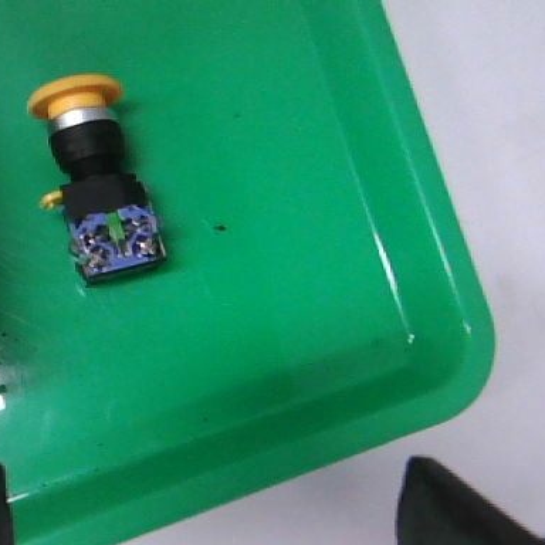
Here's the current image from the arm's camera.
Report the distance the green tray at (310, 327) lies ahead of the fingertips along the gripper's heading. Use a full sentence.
Along where the gripper points, the separation between its tips and the green tray at (310, 327) is 195 millimeters.
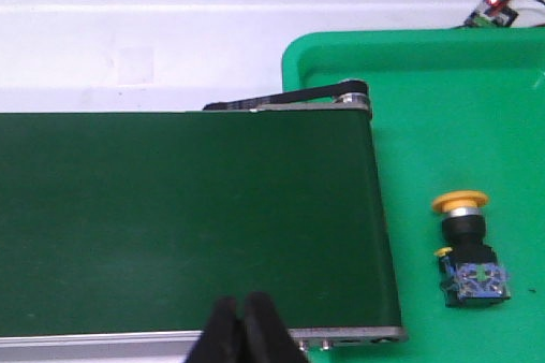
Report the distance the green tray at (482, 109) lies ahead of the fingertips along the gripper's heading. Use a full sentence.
Along where the gripper points, the separation between its tips and the green tray at (482, 109) is 351 millimeters.
